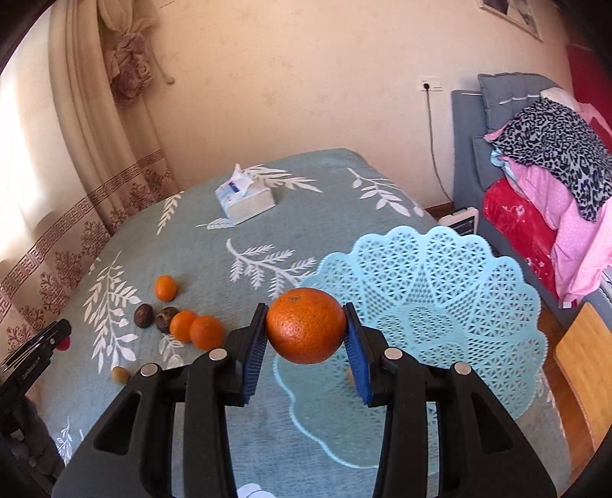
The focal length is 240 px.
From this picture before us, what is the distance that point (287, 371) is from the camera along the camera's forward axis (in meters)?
0.159

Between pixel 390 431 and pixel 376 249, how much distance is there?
0.203m

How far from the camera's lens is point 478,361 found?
0.471ft

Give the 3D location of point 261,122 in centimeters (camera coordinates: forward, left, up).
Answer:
(104.9, 20.8, 64.8)

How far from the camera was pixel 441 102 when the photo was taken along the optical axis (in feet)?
3.385

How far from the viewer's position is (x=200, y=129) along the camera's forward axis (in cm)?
101.7

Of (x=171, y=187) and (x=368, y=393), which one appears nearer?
(x=368, y=393)

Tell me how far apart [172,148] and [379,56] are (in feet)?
3.978

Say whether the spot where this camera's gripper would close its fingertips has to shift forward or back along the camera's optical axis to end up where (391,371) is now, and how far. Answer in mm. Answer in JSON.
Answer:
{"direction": "back", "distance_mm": 60}

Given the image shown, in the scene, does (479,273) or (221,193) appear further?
(221,193)

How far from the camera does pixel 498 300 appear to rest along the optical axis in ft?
0.504

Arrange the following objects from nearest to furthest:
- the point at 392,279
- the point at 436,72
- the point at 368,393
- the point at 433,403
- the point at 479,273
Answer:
the point at 368,393
the point at 433,403
the point at 479,273
the point at 392,279
the point at 436,72

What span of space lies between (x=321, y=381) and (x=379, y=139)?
1.300 metres

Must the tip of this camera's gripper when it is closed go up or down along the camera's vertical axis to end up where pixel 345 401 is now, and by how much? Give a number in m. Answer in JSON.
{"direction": "down", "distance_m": 0.083}

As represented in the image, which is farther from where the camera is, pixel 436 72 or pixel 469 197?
pixel 469 197

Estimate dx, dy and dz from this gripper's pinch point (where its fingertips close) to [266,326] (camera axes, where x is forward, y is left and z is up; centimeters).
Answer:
(-2.5, 1.8, 0.2)

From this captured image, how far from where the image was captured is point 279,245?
1.168ft

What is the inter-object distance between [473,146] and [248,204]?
4.405ft

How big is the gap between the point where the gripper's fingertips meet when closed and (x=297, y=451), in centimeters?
12.2

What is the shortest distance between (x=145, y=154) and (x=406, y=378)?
4.401ft

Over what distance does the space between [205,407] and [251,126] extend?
1232 mm

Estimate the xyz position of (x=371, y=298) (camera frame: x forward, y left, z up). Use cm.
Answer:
(23.2, -7.0, -4.8)

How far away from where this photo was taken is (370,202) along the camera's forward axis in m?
0.381

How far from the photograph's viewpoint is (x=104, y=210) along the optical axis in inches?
23.00

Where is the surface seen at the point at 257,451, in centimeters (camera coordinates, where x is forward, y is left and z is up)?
(14.0, 3.7, -16.5)

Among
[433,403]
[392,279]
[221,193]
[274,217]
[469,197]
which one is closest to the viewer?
[433,403]

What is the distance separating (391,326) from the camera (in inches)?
8.20
